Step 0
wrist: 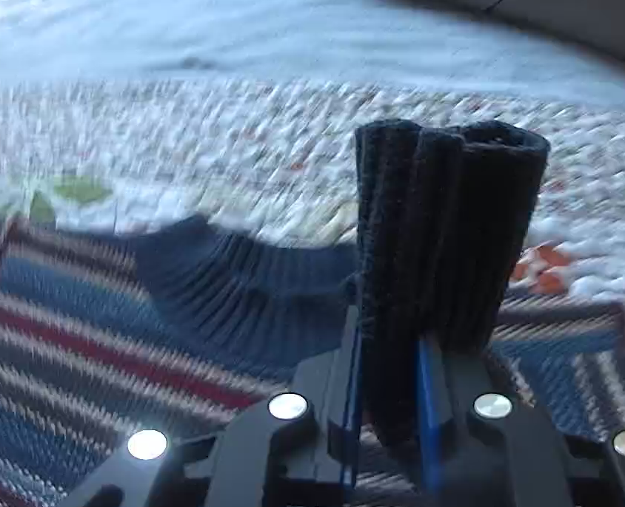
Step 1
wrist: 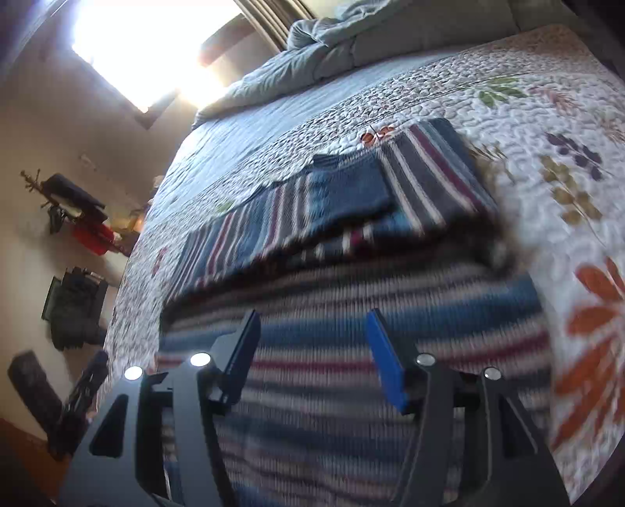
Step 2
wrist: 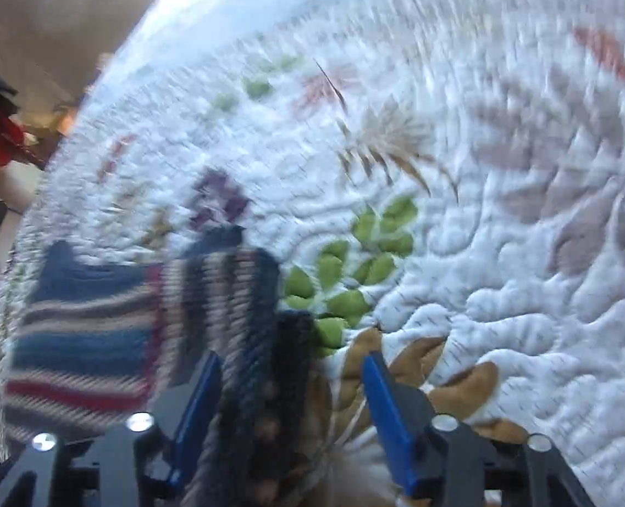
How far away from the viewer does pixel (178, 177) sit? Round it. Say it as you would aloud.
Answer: thirty-nine centimetres
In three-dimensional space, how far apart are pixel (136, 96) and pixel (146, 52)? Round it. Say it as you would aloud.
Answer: thirty-one centimetres
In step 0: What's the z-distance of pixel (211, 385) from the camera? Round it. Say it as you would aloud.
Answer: twenty-two centimetres
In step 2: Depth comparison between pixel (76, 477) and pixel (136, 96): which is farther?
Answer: pixel (136, 96)
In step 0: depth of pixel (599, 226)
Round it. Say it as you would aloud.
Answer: twenty-eight centimetres
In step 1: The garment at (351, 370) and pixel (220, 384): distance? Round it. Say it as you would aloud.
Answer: thirteen centimetres
